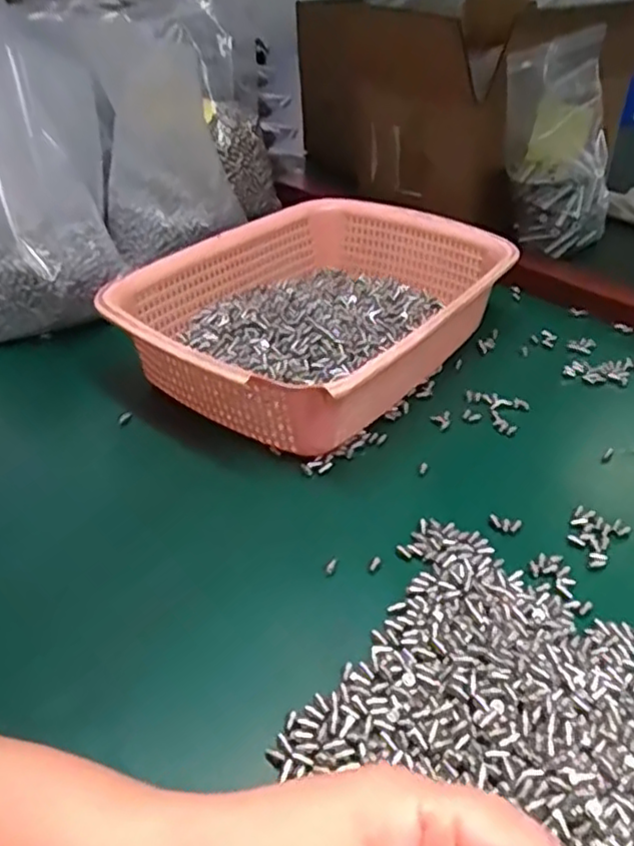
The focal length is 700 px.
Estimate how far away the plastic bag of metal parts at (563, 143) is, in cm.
70.6
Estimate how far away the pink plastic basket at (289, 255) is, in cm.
54.4
